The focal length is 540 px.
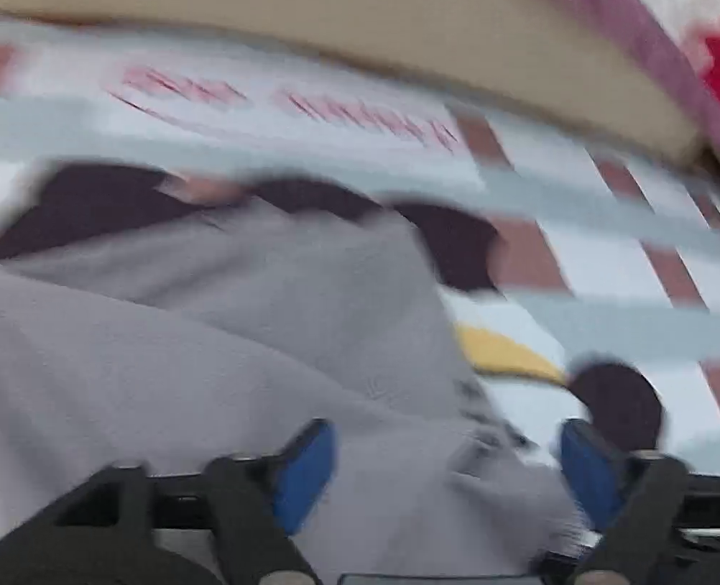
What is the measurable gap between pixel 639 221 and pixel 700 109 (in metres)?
0.205

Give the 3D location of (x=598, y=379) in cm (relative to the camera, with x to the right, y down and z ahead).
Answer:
(16.7, 6.2, 34.7)

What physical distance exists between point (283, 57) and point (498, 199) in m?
0.225

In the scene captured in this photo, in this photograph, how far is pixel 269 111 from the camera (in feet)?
1.265

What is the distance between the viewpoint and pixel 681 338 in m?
0.419

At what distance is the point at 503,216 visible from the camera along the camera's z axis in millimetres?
416

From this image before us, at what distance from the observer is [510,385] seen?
1.030 ft

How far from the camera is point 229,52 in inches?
16.29

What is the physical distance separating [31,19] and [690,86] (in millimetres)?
698

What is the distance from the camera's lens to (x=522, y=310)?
1.178ft

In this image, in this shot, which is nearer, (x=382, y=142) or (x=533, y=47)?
(x=382, y=142)

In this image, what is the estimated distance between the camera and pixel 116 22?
0.383 metres

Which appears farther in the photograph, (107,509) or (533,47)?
(533,47)

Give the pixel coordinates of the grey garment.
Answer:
[183, 350]

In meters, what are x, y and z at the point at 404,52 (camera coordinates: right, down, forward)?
(0.037, -0.228, 0.471)

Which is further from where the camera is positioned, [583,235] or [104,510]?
[583,235]

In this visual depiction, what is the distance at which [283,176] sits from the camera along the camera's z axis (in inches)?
13.82

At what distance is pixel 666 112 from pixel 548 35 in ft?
0.759
